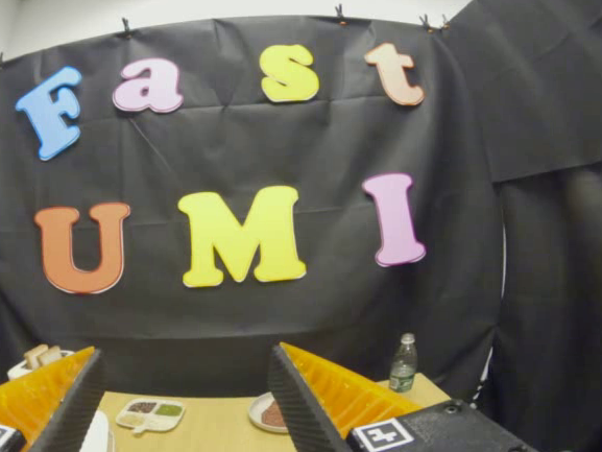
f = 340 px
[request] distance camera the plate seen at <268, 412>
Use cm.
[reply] About 71.6 centimetres.
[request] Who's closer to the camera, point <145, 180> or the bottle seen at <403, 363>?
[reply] The bottle seen at <403, 363>.
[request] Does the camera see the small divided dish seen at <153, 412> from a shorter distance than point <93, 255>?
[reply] Yes.
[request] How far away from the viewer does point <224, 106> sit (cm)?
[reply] About 98.5 centimetres.
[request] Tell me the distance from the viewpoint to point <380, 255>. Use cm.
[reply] About 99.8 centimetres.
